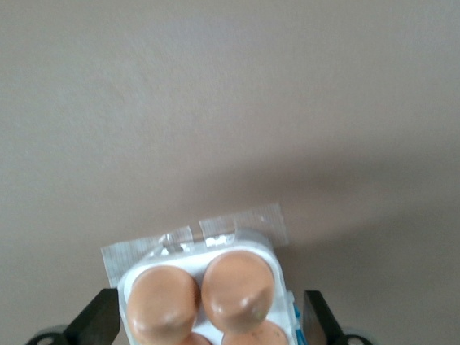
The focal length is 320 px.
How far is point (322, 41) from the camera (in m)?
0.203
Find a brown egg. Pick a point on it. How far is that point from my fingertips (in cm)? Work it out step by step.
Where the fingertips would meet: at (213, 297), depth ≈ 16.4 cm
Brown egg: at (163, 301), depth ≈ 16.8 cm
Forward = object depth − fingertip depth = 16.8 − 16.4 = 0.4 cm
Right of the fingertips ≈ -2.8 cm
Down from the fingertips ≈ 0.4 cm
Total distance = √(forward² + right² + down²) = √(0.4² + (-2.8)² + 0.4²) = 2.9 cm
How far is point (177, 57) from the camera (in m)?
0.208
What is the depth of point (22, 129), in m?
0.219
